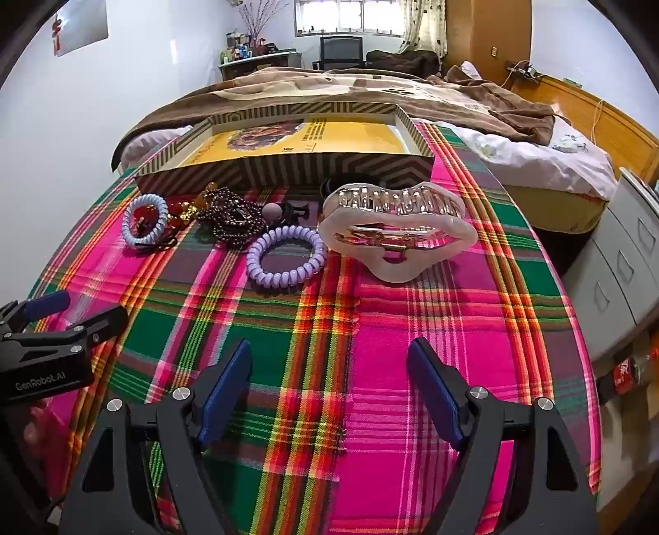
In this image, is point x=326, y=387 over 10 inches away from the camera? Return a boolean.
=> false
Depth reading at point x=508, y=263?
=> roughly 6.1 inches
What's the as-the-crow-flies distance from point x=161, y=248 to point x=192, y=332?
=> roughly 3.9 inches
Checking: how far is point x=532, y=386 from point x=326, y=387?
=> roughly 4.6 inches
